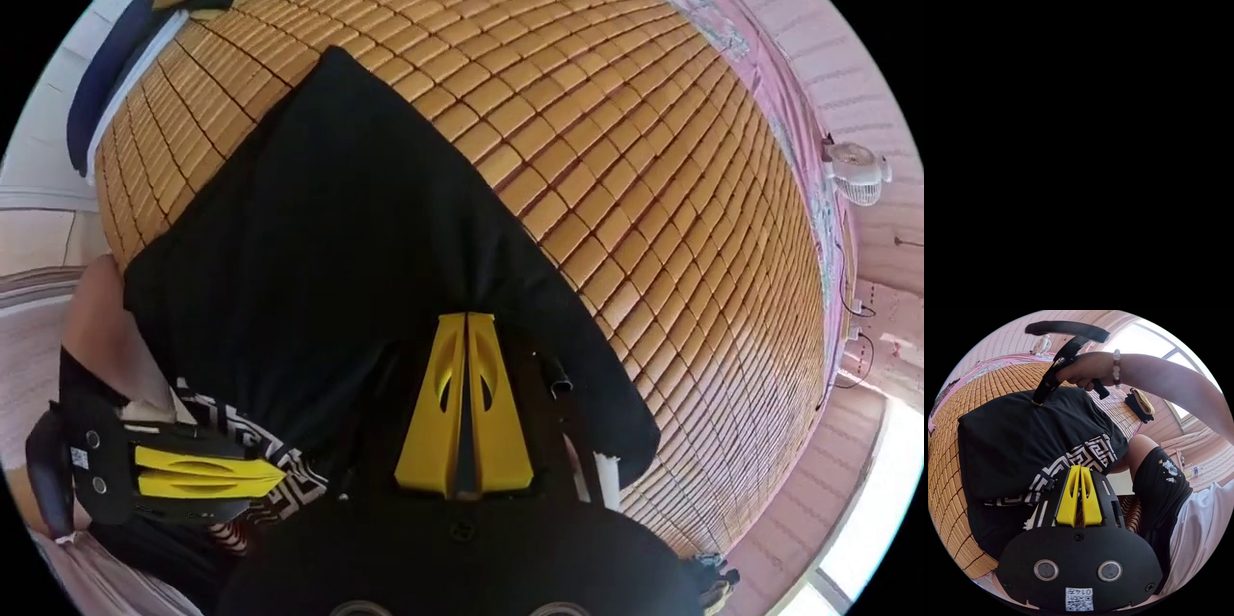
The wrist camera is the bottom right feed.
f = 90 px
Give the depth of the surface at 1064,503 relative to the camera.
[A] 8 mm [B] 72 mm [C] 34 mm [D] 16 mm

B

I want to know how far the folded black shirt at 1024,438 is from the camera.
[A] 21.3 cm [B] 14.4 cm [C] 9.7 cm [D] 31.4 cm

B

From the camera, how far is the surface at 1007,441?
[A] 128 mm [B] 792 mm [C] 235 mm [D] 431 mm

A

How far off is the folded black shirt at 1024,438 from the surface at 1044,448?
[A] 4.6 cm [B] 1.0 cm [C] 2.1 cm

A

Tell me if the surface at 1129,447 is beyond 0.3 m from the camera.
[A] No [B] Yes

B

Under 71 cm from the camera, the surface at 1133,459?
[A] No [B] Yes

B

